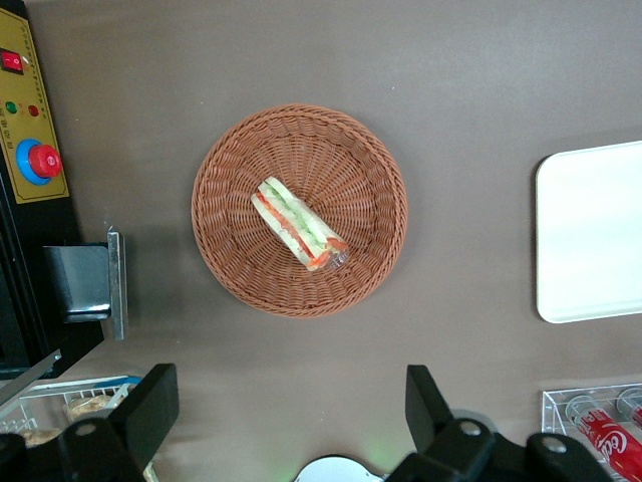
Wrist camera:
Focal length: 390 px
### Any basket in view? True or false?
true

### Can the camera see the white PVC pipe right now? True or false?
false

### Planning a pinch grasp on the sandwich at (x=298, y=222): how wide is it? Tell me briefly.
The width across the sandwich at (x=298, y=222) works out to 0.053 m.

